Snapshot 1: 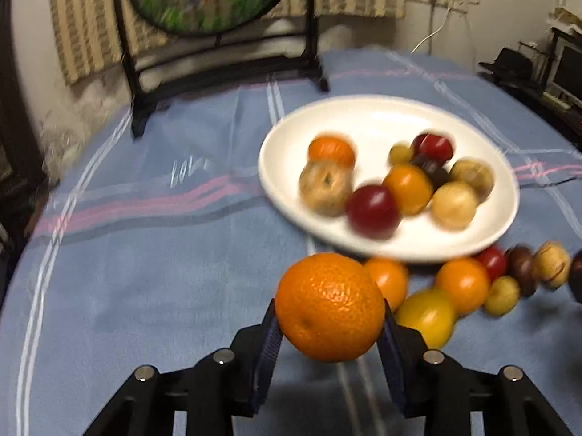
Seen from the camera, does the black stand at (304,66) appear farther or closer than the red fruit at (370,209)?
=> farther
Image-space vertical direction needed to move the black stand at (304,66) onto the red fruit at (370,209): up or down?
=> down
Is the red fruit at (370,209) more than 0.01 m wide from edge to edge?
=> yes
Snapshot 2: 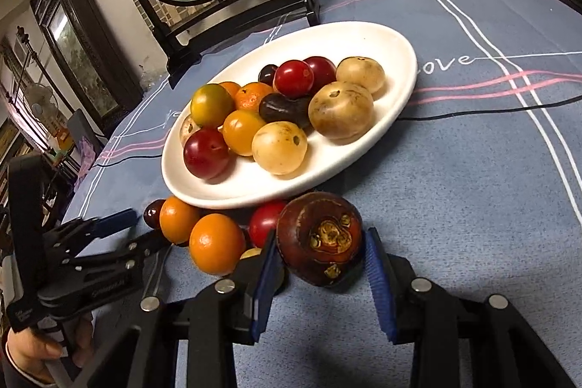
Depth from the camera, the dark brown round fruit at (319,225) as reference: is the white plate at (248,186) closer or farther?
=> farther
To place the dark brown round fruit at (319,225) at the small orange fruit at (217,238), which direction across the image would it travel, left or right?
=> left
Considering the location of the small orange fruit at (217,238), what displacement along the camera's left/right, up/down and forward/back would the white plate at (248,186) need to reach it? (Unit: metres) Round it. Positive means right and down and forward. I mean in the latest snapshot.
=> [-0.01, +0.03, -0.05]
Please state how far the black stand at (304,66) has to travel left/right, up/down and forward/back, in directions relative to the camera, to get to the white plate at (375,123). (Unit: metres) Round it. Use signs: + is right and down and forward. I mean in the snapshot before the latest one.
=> [+0.10, +0.17, -0.12]
